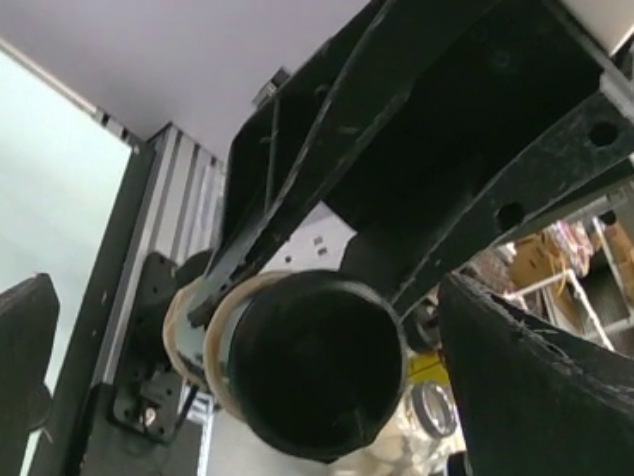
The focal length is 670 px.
is the spot at pixel (x=23, y=150) further away than 290 mm from cam -> yep
Along the viewing direction, how far away is the spot at pixel (x=231, y=384)? Answer in a sentence. -> The camera depth at the spot at pixel (x=231, y=384) is 148 mm.
The spot at pixel (x=205, y=469) nearer to the lens than the spot at pixel (x=237, y=205)? -> nope
